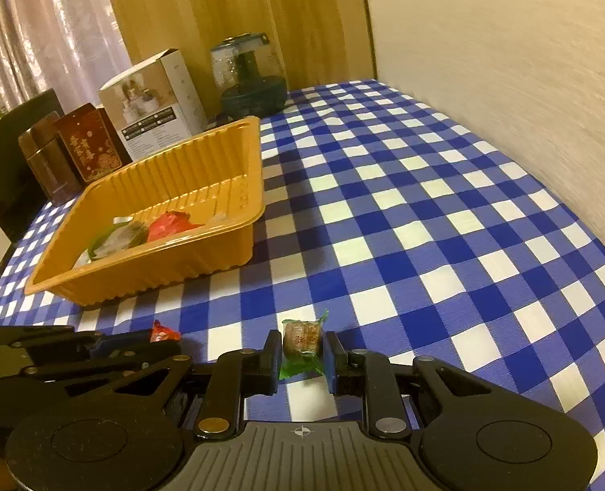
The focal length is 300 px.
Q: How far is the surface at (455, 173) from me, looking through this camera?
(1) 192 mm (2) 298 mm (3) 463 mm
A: (2) 298 mm
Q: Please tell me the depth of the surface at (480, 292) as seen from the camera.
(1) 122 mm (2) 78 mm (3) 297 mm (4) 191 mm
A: (4) 191 mm
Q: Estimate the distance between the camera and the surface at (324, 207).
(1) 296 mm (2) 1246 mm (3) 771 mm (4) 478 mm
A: (1) 296 mm
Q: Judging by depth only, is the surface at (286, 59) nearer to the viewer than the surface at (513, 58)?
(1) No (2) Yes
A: (1) No
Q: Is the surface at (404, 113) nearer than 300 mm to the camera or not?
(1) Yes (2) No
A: (2) No
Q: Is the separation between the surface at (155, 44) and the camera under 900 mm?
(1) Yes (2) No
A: (1) Yes
